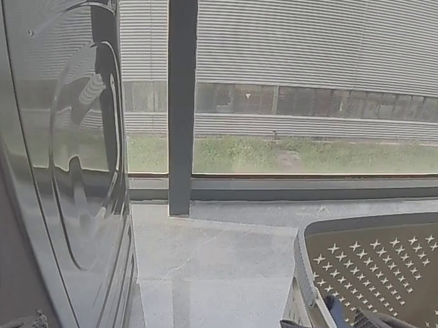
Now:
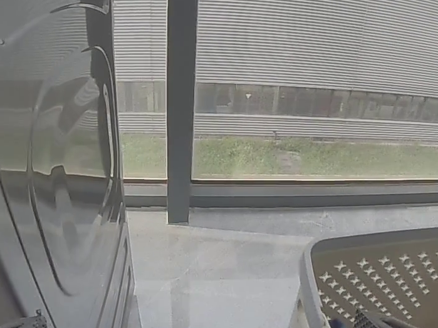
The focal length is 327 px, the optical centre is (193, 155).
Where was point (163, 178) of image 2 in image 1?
[164, 172]
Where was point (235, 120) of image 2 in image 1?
[234, 120]
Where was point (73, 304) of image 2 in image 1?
[83, 284]
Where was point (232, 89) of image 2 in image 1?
[232, 88]
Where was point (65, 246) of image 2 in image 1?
[78, 223]
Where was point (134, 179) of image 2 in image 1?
[137, 173]
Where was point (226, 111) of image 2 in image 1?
[226, 110]
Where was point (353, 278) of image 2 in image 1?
[346, 261]
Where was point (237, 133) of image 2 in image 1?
[237, 133]
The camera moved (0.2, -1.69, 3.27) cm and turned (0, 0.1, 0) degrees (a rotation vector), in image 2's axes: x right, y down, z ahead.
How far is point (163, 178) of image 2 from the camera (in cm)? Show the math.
In image 1: (164, 172)
Lens distortion: small
Corrected for the turn = (164, 172) rotated by (0, -0.1, 0) degrees = (163, 172)
Disparity in y = 172 − 178 = -6 px, too small to triangulate
Depth by eye ≈ 109.3 cm
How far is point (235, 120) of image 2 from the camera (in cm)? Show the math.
In image 1: (234, 120)
Lens distortion: small
Corrected for the turn = (234, 120) rotated by (0, -0.1, 0) degrees = (233, 120)
Disparity in x = 233 − 235 = -2 px, too small to triangulate
Depth by eye ≈ 102.1 cm
